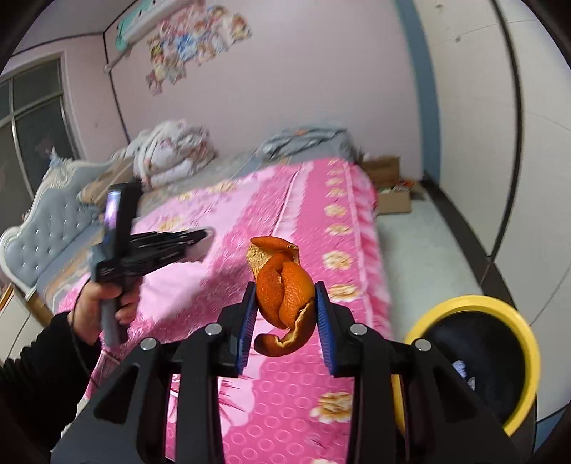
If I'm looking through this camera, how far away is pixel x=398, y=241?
Around 1192 millimeters.
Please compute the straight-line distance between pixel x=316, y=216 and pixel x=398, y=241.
That's roughly 914 millimeters.
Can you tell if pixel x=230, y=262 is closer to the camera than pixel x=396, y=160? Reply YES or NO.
YES
